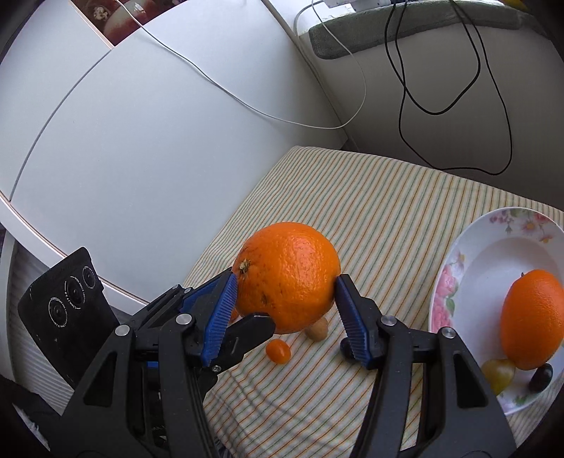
**Question:** From where this photo was taken, how far away is the flowered white plate at 448,282, in cm?
**Answer:** Roughly 13 centimetres.

**Question:** Depth of point 290,220 from the viewer, in cm?
**Answer:** Approximately 31 centimetres.

**Question:** Could you check if the large orange at 287,275 is closer to the camera than 7 centimetres? True or false?
**Answer:** false

